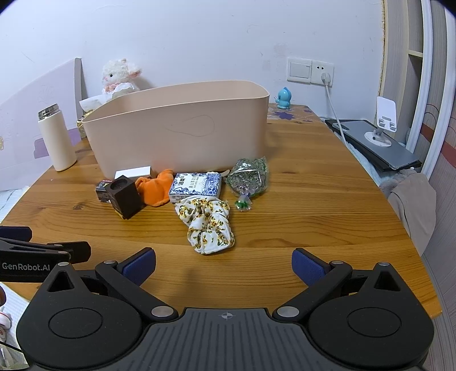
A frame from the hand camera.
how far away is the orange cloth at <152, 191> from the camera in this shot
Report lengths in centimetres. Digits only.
27.8
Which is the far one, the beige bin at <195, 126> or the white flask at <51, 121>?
white flask
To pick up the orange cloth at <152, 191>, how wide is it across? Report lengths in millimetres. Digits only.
46
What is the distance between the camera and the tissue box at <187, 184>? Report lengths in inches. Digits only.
11.1
